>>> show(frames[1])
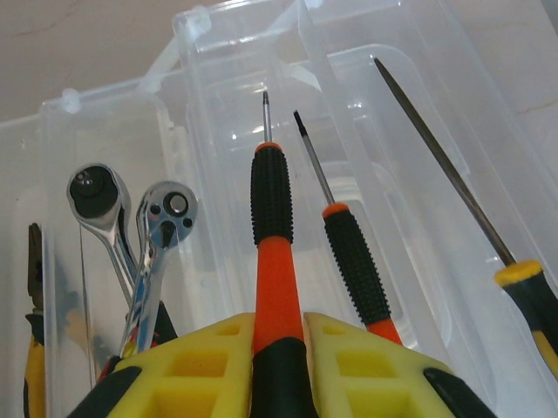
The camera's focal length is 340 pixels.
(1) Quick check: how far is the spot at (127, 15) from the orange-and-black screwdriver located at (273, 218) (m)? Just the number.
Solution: 0.34
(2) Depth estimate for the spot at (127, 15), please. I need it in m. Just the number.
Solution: 0.34
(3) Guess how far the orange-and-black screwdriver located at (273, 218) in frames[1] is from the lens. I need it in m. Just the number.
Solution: 0.10
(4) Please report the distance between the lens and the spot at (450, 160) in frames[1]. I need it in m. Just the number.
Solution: 0.27
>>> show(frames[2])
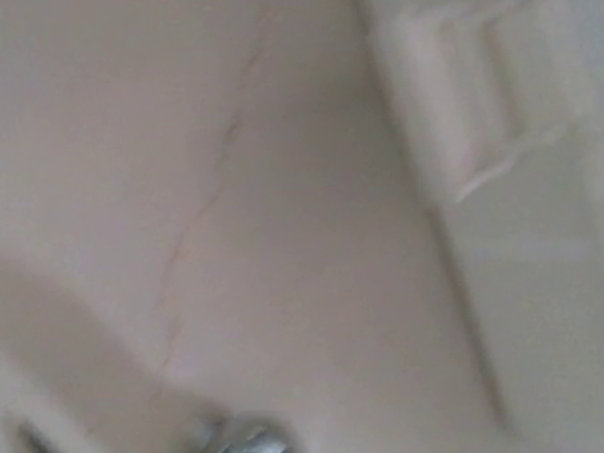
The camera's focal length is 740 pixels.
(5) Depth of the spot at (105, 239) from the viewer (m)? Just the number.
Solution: 0.20
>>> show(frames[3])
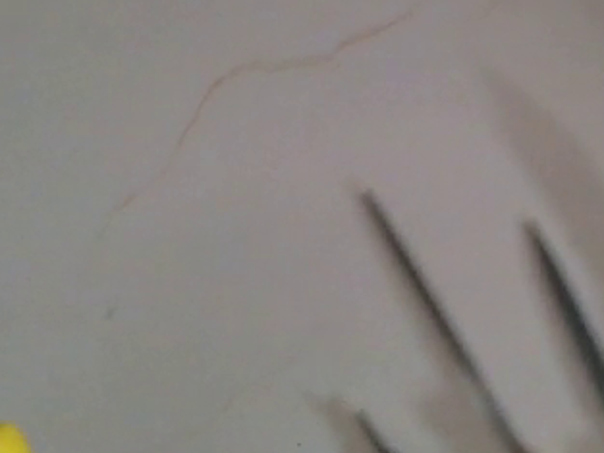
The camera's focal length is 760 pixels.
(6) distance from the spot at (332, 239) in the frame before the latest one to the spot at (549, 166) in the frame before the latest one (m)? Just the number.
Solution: 0.07
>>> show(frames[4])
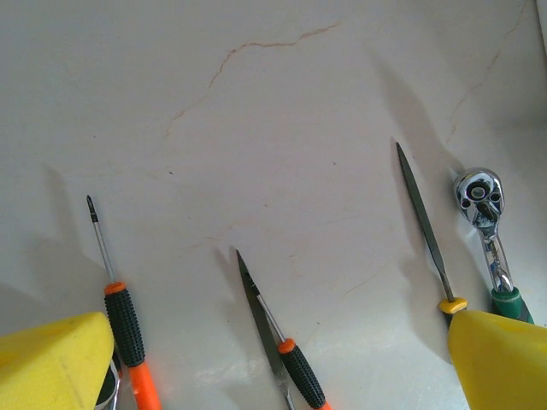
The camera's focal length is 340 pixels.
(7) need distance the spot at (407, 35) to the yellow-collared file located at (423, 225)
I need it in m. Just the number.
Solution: 0.13
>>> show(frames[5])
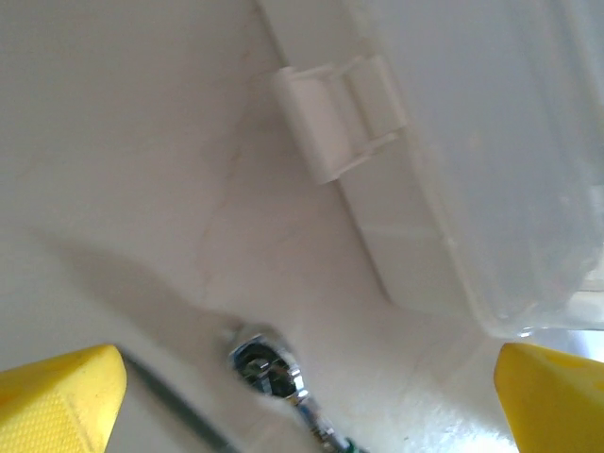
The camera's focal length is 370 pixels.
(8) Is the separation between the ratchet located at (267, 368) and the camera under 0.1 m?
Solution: nope
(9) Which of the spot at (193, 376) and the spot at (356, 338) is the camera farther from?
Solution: spot at (356, 338)
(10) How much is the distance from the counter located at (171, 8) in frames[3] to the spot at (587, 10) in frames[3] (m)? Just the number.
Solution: 0.15
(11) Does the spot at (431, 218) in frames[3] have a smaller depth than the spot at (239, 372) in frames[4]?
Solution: nope
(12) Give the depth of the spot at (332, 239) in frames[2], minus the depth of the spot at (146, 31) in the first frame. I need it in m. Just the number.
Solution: -0.09
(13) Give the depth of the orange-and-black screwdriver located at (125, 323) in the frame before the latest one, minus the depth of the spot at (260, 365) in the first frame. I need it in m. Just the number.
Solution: 0.11
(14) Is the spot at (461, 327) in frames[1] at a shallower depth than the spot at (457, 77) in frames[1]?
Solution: yep
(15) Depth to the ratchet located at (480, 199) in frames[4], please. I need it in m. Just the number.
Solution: 0.22
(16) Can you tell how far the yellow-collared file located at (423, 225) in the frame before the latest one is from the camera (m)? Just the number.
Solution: 0.23
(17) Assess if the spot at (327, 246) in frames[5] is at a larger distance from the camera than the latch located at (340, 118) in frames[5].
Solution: yep
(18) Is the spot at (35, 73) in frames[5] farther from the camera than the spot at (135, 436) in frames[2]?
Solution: nope
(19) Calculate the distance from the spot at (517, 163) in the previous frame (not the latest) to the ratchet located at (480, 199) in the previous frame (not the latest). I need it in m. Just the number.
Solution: 0.06
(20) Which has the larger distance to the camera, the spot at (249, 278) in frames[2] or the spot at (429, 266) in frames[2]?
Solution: spot at (429, 266) in frames[2]
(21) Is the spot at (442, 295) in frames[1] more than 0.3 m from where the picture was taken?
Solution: nope
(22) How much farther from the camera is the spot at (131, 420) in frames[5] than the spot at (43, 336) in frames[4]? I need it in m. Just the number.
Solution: 0.08
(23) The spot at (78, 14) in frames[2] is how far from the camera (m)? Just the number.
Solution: 0.20
